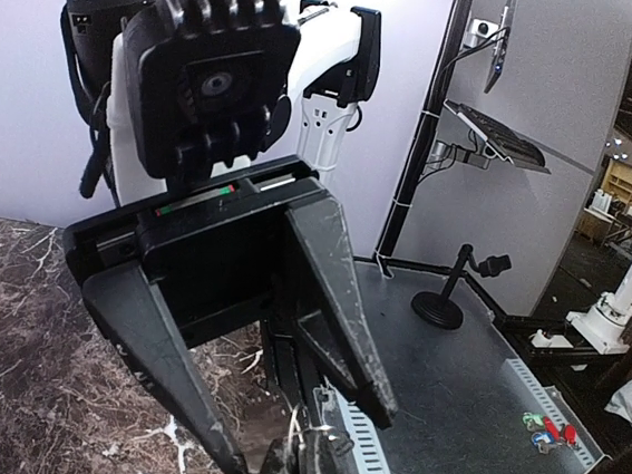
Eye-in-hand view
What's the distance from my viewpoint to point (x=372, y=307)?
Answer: 690 millimetres
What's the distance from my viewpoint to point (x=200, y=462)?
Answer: 322 millimetres
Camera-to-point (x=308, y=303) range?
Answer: 150 millimetres
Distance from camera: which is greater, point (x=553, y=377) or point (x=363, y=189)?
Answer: Point (x=363, y=189)
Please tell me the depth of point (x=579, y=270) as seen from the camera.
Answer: 4152 millimetres
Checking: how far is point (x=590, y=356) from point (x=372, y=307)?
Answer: 541 millimetres
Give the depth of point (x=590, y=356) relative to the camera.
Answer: 688 millimetres
